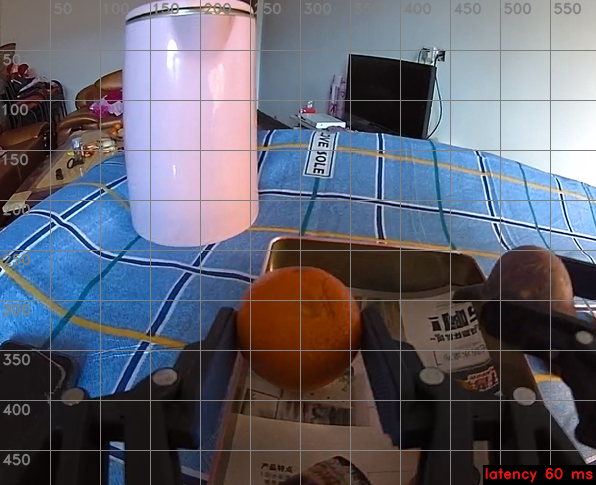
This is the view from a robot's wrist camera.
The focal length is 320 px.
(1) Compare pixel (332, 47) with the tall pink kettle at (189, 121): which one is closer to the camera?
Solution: tall pink kettle at (189, 121)
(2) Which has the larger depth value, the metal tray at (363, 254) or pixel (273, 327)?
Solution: metal tray at (363, 254)
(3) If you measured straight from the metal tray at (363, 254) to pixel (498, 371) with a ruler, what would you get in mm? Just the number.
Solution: 123
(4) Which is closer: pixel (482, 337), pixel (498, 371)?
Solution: pixel (498, 371)
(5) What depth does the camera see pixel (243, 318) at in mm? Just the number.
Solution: 105
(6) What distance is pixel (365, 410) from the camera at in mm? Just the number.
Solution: 159
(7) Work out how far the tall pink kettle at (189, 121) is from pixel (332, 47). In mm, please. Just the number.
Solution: 2643
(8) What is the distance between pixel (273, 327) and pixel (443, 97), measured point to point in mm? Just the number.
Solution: 1824
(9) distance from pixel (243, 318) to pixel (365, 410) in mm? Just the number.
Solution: 103
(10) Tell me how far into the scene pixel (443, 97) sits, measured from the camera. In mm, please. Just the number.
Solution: 1511
